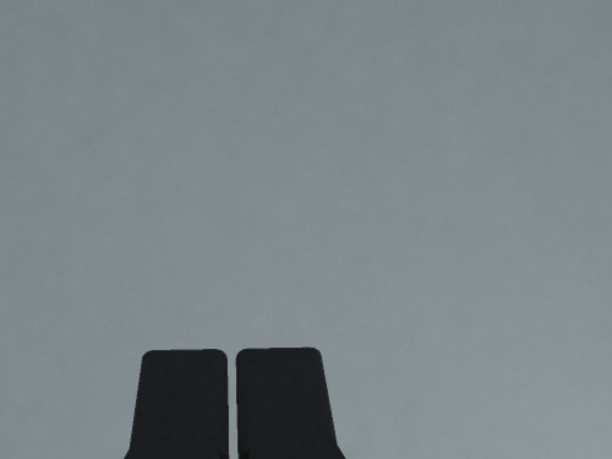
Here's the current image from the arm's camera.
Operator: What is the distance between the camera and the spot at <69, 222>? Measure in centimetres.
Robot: 14.0
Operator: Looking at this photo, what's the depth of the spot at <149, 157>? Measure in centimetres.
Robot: 13.6
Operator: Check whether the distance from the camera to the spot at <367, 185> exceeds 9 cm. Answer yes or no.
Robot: Yes.
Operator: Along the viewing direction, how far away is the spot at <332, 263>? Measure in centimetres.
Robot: 14.6
